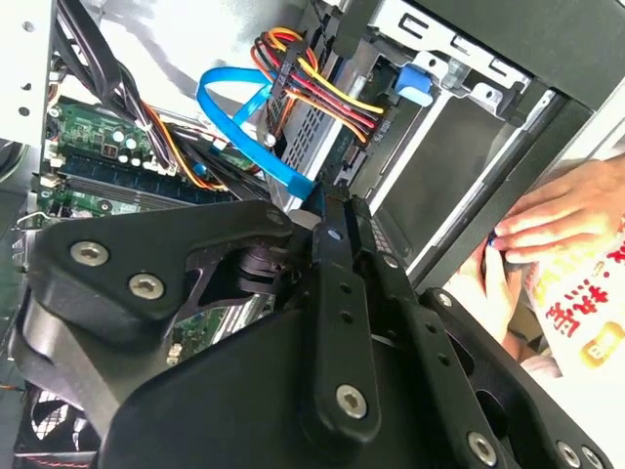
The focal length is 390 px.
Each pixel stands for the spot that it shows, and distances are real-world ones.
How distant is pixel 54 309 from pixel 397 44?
15.9cm

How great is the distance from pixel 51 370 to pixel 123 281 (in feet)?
0.075

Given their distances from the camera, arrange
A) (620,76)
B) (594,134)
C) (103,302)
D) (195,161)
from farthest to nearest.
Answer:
(594,134)
(195,161)
(620,76)
(103,302)

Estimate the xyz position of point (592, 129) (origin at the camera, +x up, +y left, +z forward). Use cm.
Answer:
(11.3, -30.7, 41.7)

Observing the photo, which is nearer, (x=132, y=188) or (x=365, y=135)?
(x=365, y=135)

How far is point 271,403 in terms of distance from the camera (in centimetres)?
6.4

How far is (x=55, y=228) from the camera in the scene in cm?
7.1

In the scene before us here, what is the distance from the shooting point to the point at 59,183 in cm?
29.2

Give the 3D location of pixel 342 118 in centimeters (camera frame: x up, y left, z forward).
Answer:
(5.1, -1.4, 17.3)

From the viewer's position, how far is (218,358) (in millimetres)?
68

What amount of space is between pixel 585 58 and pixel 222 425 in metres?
0.195

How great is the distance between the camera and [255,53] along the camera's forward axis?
17.4 centimetres

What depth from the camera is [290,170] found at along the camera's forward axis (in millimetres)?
154

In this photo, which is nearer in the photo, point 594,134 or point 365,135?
point 365,135

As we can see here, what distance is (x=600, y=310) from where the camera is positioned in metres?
0.581

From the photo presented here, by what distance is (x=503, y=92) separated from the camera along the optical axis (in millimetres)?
179

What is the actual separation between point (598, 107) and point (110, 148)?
30.6cm
